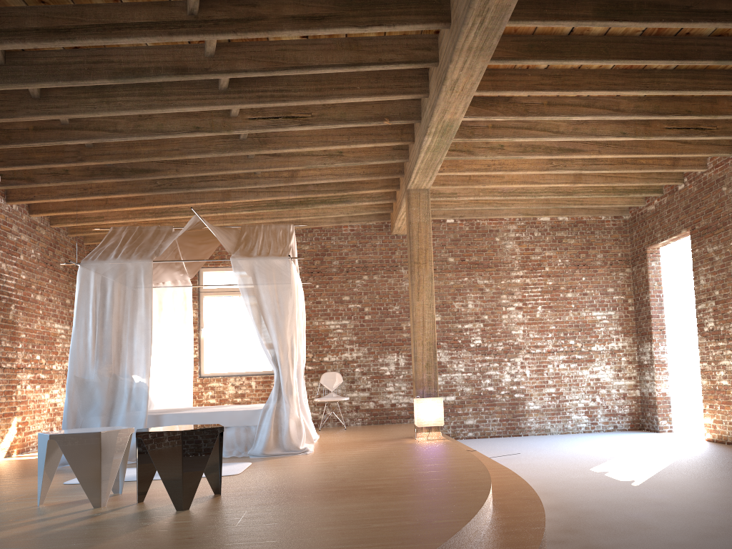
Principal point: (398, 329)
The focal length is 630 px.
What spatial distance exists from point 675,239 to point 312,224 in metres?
5.74

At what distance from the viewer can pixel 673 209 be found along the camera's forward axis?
9.47m

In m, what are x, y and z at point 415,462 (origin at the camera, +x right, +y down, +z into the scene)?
(0.17, 1.18, 5.56)

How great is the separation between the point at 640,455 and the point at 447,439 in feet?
7.75

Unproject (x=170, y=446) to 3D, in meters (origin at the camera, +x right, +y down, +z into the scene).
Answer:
(-1.40, 0.72, 3.89)

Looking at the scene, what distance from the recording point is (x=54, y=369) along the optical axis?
29.1ft

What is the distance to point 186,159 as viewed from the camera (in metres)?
7.37

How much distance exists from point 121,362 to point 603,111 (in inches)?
224

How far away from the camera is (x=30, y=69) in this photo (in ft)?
16.3

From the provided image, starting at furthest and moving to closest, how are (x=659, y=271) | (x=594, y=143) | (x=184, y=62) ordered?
1. (x=659, y=271)
2. (x=594, y=143)
3. (x=184, y=62)

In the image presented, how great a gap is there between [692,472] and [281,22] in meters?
5.51

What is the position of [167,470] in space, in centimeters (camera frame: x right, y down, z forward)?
(-141, 87, 388)

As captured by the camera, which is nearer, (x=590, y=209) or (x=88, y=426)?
(x=88, y=426)

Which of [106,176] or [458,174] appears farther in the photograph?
[458,174]

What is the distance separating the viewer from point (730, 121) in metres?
7.38

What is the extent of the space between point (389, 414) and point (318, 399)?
52.4 inches

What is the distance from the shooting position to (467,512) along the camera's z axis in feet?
11.4

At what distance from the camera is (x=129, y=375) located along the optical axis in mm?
6566

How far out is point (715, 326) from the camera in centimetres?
850

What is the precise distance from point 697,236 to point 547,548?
259 inches

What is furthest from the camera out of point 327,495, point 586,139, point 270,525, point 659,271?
point 659,271

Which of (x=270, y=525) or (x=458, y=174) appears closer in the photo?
(x=270, y=525)

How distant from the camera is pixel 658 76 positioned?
239 inches
